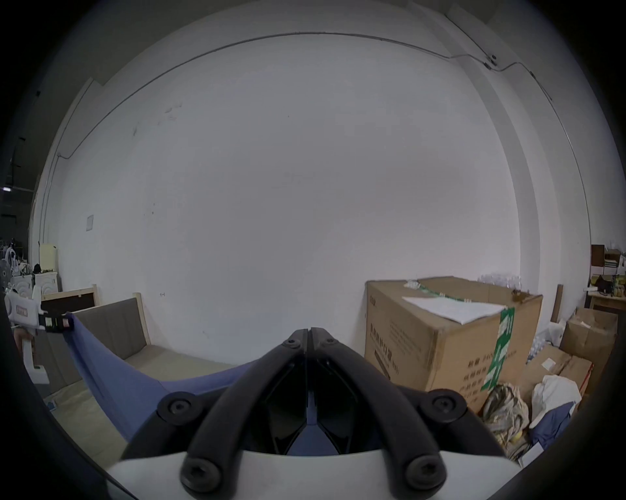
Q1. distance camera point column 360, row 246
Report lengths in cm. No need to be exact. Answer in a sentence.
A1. The distance from the camera to point column 360, row 246 is 88 centimeters.

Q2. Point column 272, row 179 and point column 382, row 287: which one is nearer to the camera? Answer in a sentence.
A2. Between point column 272, row 179 and point column 382, row 287, the one more in the foreground is point column 382, row 287.

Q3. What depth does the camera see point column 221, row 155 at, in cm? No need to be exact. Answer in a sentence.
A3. From the viewpoint of this photo, point column 221, row 155 is 92 centimeters away.

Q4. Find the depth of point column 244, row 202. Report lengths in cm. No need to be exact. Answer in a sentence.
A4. From where the picture was taken, point column 244, row 202 is about 91 centimeters away.

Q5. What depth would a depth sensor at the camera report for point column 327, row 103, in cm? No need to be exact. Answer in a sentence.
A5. The distance from the camera to point column 327, row 103 is 89 centimeters.

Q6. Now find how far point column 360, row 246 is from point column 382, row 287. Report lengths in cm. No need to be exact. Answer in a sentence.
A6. distance from point column 382, row 287 to point column 360, row 246 is roughly 23 centimeters

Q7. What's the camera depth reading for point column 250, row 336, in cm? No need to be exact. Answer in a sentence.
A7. Point column 250, row 336 has a depth from the camera of 91 centimeters.

